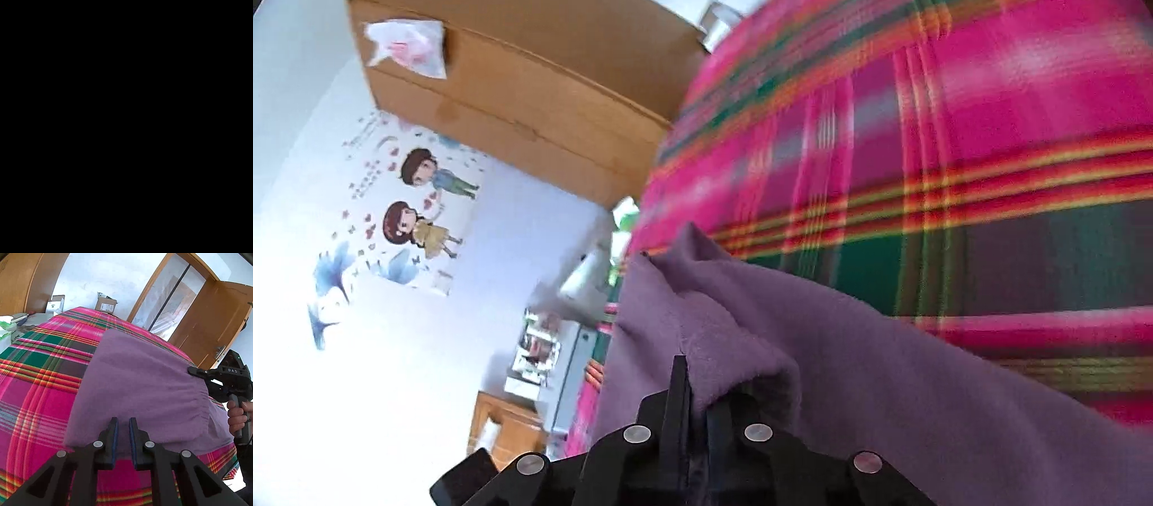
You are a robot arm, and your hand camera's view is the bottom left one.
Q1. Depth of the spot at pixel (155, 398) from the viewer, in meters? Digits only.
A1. 0.175

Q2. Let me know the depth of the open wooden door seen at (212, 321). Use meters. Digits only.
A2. 1.007

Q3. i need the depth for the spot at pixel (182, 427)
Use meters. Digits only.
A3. 0.154

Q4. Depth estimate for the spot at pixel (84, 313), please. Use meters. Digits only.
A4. 0.440

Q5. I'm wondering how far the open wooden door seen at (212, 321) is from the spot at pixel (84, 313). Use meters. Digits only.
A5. 1.378

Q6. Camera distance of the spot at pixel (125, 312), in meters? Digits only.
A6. 1.240

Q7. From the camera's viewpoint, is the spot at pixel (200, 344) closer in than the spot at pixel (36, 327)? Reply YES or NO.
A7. NO

